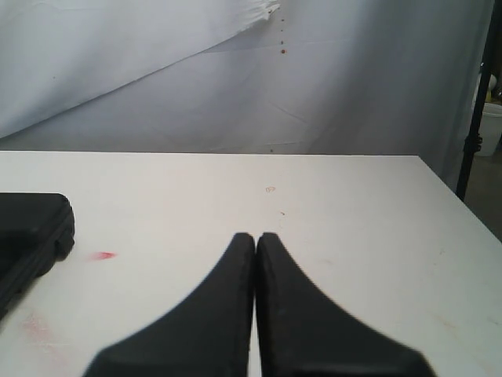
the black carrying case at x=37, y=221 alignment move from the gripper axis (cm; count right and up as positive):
-21.9, -11.5
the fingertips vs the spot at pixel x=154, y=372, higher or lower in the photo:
higher
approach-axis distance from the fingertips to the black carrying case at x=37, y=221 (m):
0.263
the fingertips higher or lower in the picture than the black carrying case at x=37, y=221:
lower
